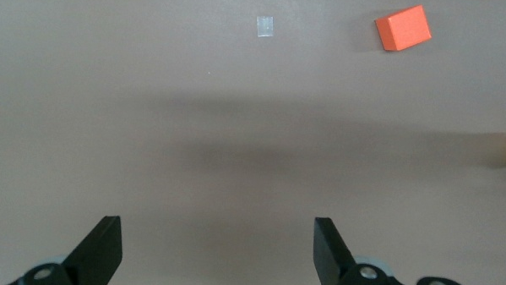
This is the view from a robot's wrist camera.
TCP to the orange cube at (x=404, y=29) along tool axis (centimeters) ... 30
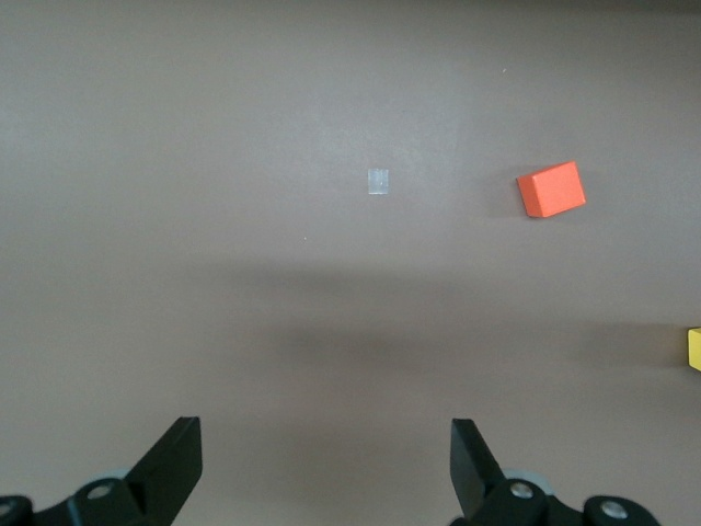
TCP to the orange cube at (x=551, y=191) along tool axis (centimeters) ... 31
